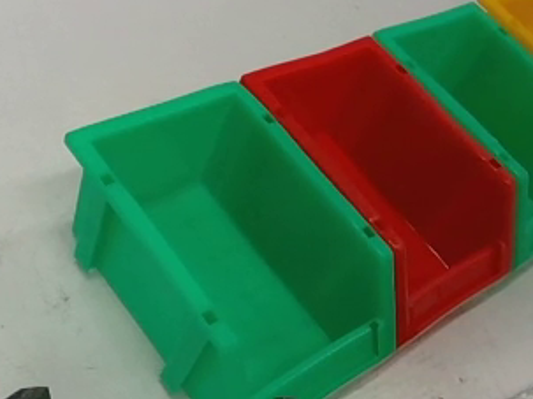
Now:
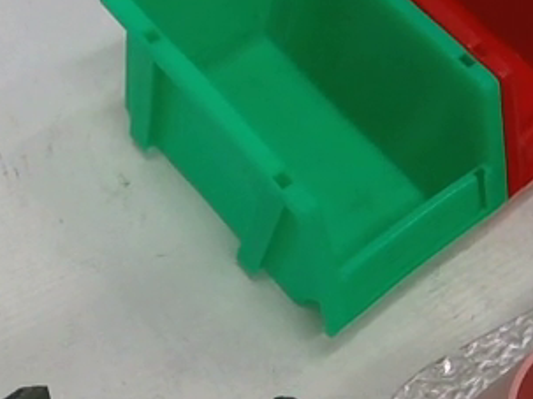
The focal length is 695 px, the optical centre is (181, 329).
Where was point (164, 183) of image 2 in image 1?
[100, 302]
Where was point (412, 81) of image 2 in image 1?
[323, 242]
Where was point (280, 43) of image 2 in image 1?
[213, 191]
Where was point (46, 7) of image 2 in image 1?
[9, 132]
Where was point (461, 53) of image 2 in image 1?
[364, 225]
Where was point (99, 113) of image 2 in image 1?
[47, 232]
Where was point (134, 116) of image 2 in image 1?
[80, 241]
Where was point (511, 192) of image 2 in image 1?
[398, 343]
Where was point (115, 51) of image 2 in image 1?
[67, 180]
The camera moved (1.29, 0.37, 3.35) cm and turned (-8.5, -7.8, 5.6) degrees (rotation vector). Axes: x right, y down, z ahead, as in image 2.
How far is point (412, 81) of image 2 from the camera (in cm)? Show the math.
Match in image 1: (323, 242)
Lens distortion: small
Corrected for the turn = (323, 242) rotated by (8.5, 7.8, -5.6) degrees = (416, 110)
Shift in y = 110 - 81 = 29 px
Pixels from centre = 110 - 329 = -219 px
Depth = (focal length * move down - pixels from centre * move ahead) / shift = (695 * 0.37 - (-219) * 3.35) / 29 = (257.15 - (-733.65)) / 29 = 990.8 / 29 = 34.2 cm
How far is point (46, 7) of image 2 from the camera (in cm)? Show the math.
Match in image 1: (9, 132)
Lens distortion: small
Corrected for the turn = (9, 132) rotated by (8.5, 7.8, -5.6) degrees = (77, 36)
Shift in x = 77 - 46 = 31 px
Pixels from centre = 77 - 181 = -104 px
Depth = (focal length * move right - pixels from centre * move ahead) / shift = (695 * 1.29 - (-104) * 3.35) / 31 = (896.55 - (-348.4)) / 31 = 1244.95 / 31 = 40.2 cm
